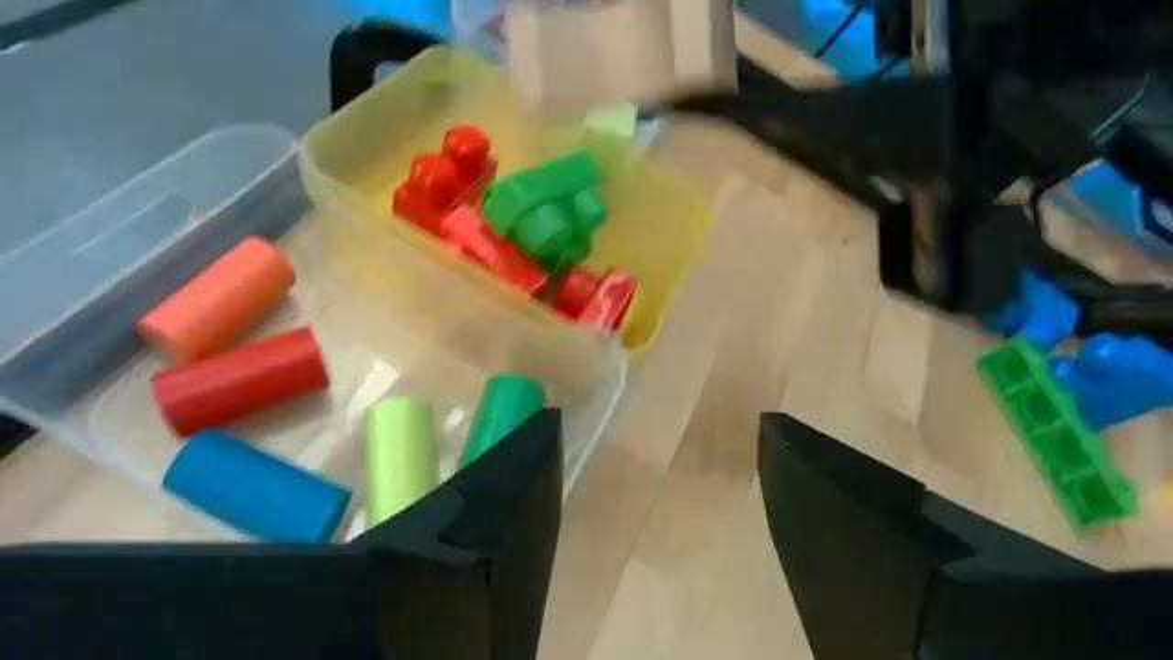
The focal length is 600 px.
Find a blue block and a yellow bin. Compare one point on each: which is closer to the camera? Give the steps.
Blue block: at (270, 497), depth ≈ 22.3 cm
Yellow bin: at (446, 90), depth ≈ 34.9 cm
Depths: 22.3 < 34.9
Closer to the camera: blue block
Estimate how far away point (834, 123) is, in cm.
16.7
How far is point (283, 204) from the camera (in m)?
0.293
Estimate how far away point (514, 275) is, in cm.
30.5
